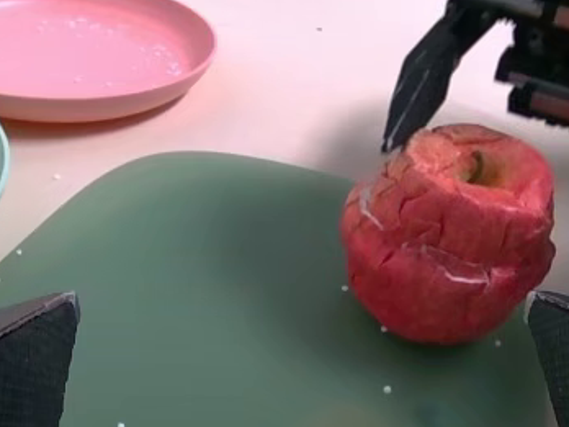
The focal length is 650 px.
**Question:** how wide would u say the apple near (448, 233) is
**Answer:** Roughly 78 millimetres.

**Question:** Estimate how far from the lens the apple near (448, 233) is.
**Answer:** I'd estimate 206 millimetres.

